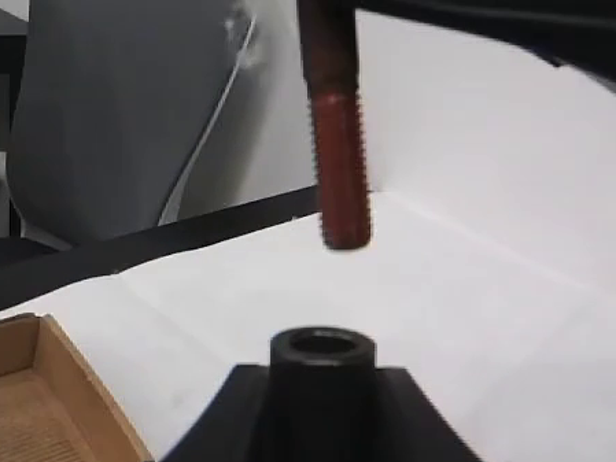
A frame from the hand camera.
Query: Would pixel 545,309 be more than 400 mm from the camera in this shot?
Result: Yes.
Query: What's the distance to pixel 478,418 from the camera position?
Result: 492 mm.
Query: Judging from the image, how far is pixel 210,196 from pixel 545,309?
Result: 598 mm.
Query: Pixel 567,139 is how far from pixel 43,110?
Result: 796 mm.
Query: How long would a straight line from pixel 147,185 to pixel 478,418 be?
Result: 593 mm.
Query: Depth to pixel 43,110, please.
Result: 1085 mm.
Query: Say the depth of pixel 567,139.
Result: 685 mm.
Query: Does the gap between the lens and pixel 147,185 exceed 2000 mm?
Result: No.
